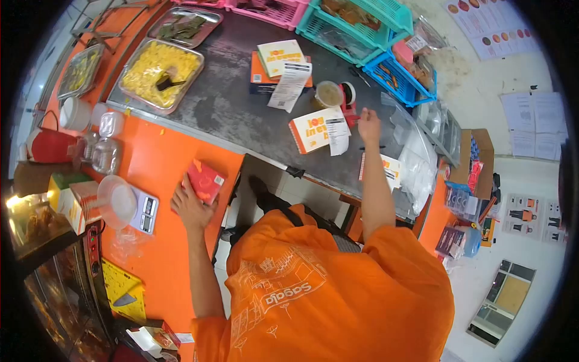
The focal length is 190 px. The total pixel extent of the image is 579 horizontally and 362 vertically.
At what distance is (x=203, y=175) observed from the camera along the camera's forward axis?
0.479 meters

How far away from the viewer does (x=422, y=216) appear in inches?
33.87

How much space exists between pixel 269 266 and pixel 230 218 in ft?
3.507

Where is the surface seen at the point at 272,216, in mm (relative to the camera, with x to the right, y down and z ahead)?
(-52, 96, 573)

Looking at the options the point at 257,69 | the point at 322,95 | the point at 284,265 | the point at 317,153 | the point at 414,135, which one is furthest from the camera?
the point at 414,135

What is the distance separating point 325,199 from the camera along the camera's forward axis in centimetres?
143.4

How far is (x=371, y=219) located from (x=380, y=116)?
513 millimetres

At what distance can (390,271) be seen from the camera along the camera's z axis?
20.9cm

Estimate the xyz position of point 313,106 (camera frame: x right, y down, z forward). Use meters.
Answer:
(0.079, -0.266, 0.577)

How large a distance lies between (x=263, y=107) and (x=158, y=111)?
0.357m

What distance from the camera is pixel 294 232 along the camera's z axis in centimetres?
43.8

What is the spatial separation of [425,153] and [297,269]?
790 millimetres

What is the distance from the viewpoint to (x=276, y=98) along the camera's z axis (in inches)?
19.10

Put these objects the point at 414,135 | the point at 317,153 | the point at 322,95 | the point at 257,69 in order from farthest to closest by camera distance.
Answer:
the point at 414,135, the point at 317,153, the point at 322,95, the point at 257,69

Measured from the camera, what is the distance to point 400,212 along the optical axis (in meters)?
0.760

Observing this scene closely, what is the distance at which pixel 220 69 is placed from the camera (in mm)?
508

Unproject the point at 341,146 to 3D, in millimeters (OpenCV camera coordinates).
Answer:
(166, -126, 567)

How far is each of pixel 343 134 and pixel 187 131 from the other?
0.500m

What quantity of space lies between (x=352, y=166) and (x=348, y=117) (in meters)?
0.184

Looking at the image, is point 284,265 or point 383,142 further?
point 383,142

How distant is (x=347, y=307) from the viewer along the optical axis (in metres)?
0.189

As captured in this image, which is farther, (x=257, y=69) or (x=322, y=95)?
(x=322, y=95)

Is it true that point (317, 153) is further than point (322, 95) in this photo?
Yes
